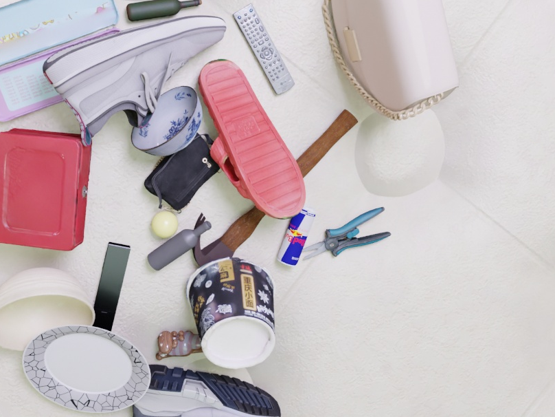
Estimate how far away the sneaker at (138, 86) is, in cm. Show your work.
Edges: (55, 90), (225, 23)
Physical size across the line of sight ≈ 24.4 cm
Size in pixels = √((225 − 55)² + (90 − 23)²) = 183 px
Focal length ≈ 630 px
Depth = focal length × physical size ÷ size in pixels = 630 × 24.4 ÷ 183 = 84.0 cm
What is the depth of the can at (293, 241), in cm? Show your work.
Edges: (306, 208), (285, 265)
Physical size across the line of sight ≈ 9.3 cm
Size in pixels = √((306 − 285)² + (265 − 208)²) = 61 px
Depth = focal length × physical size ÷ size in pixels = 630 × 9.3 ÷ 61 = 96.0 cm
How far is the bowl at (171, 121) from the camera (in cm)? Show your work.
Edges: (194, 90), (143, 151)
Physical size across the line of sight ≈ 11.2 cm
Size in pixels = √((194 − 143)² + (151 − 90)²) = 80 px
Depth = focal length × physical size ÷ size in pixels = 630 × 11.2 ÷ 80 = 88.2 cm
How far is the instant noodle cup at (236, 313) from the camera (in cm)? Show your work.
Edges: (230, 257), (230, 368)
Physical size across the line of sight ≈ 16.2 cm
Size in pixels = 368 − 257 = 111 px
Depth = focal length × physical size ÷ size in pixels = 630 × 16.2 ÷ 111 = 91.9 cm
